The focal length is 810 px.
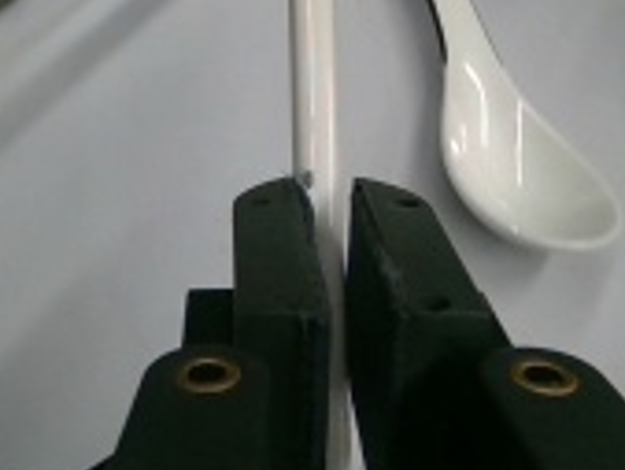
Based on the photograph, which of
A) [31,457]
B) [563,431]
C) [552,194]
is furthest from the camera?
[552,194]

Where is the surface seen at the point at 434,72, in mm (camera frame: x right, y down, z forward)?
(37, -50, 245)

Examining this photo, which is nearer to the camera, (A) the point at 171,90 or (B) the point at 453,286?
(B) the point at 453,286

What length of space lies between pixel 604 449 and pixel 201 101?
0.169m

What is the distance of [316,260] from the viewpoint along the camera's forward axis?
9.0cm

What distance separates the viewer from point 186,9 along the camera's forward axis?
232 millimetres

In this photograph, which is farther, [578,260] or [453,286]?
[578,260]

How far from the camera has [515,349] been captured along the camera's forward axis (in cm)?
7.8

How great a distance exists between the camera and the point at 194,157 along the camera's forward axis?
0.207 metres

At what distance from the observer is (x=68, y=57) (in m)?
0.212

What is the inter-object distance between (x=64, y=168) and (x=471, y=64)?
12.1 centimetres

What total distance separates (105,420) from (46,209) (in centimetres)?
5.3

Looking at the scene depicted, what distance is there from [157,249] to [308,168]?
0.089 meters

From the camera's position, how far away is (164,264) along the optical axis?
0.189 meters

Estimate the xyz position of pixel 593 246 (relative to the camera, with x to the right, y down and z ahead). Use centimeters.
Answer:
(7.3, 0.3, 21.5)

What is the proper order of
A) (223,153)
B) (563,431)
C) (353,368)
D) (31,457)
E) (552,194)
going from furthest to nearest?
(552,194)
(223,153)
(31,457)
(353,368)
(563,431)

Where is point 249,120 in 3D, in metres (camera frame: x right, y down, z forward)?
(-0.018, -0.031, 0.217)

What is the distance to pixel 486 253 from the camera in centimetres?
21.5

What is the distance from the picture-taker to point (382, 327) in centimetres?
8.4

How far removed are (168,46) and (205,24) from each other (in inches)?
0.59

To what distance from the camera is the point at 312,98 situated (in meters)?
0.113

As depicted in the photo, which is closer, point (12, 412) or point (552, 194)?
point (12, 412)

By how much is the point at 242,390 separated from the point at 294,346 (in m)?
0.011
